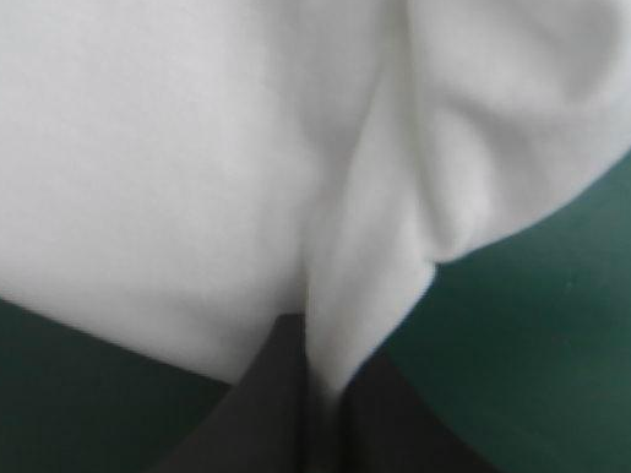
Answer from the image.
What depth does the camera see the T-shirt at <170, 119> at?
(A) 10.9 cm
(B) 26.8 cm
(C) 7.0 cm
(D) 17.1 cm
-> A
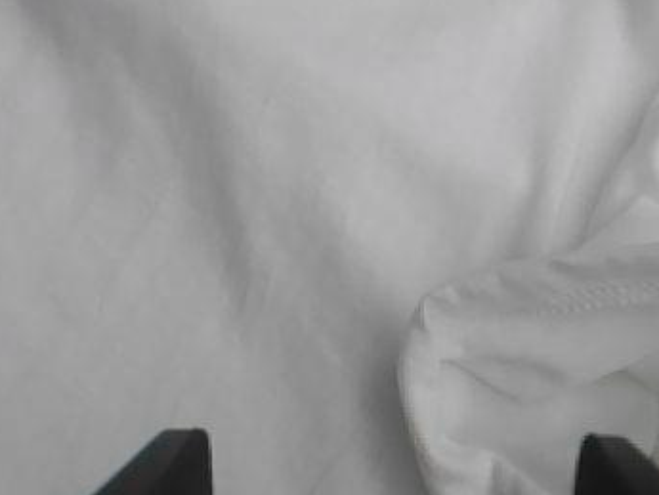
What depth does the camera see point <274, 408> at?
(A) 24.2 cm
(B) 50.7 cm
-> A
